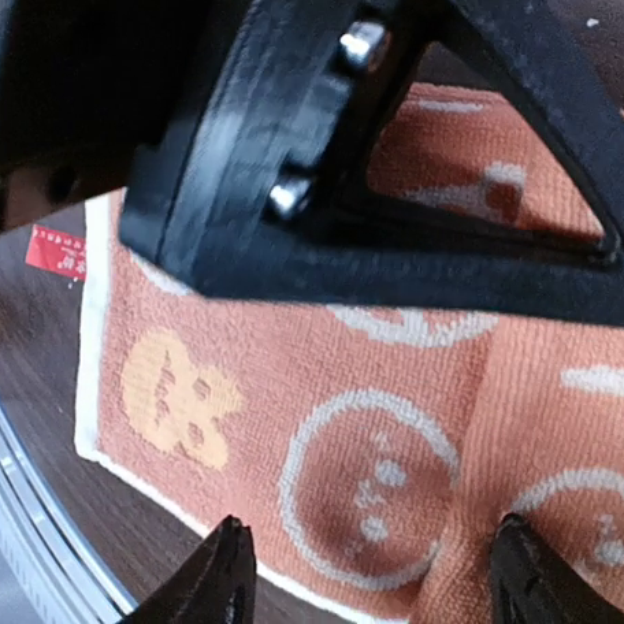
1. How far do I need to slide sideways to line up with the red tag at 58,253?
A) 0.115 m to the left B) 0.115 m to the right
A
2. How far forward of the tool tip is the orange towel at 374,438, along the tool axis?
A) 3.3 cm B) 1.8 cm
B
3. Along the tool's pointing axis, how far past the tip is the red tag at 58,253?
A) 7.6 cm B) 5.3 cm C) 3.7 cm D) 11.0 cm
A
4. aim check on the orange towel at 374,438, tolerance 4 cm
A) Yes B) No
A
